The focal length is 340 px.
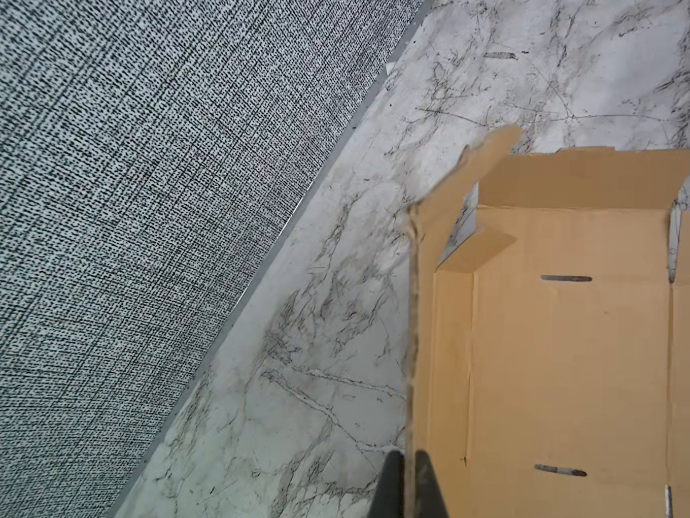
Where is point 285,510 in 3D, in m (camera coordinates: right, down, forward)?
(-0.058, 0.241, 0.352)

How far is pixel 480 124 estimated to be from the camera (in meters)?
0.394

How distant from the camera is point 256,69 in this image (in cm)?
42.1

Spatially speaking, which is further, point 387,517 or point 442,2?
point 442,2

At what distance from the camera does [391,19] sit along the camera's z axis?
511 mm

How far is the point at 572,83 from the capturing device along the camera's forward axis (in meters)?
0.355

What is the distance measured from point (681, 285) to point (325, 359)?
0.331 meters

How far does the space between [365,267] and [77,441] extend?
15.07 inches

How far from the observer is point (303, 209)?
48.2 centimetres

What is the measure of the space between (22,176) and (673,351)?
53.3cm

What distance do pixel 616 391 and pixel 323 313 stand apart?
29.6 centimetres

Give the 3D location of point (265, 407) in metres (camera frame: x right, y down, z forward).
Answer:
(-0.088, 0.160, 0.405)

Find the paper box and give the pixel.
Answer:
(573, 365)

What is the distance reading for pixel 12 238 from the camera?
34.4 centimetres

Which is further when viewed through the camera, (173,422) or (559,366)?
(173,422)

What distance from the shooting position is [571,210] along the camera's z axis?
249mm

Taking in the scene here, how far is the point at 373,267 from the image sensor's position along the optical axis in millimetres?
397
